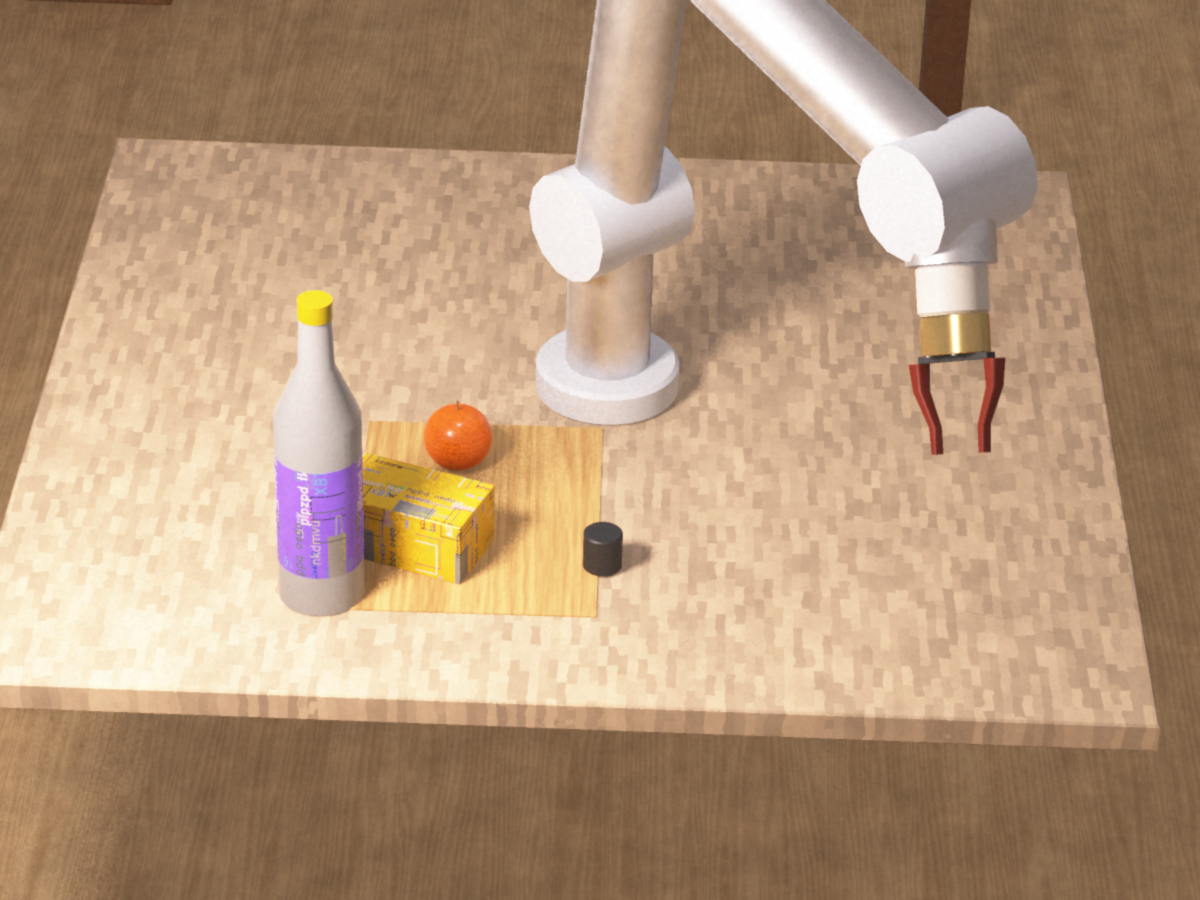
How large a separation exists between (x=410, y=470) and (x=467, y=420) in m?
0.10

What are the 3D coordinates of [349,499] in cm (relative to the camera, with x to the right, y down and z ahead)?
(-21.6, 4.3, 306.2)

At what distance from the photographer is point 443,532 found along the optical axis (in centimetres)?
313.4

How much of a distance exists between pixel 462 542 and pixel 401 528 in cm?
5.7

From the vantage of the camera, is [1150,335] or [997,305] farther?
[1150,335]

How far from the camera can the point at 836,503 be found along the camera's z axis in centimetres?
328.3

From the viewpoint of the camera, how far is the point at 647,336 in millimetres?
3386

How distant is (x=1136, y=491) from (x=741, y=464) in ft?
4.45

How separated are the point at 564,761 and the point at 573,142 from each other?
1482 mm

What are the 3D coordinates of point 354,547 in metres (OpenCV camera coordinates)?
(-0.214, 0.085, 3.095)

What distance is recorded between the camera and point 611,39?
3171 mm

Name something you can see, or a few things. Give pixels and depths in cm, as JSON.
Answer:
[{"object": "box", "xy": [425, 518], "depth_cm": 313.6}]

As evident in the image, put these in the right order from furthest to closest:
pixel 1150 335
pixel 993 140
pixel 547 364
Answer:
1. pixel 1150 335
2. pixel 547 364
3. pixel 993 140

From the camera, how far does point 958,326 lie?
119.15 inches

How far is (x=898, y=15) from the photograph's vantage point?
18.681 ft

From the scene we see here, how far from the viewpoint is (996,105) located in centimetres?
544.5

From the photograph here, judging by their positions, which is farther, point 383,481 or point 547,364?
point 547,364

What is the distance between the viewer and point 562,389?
3.38m
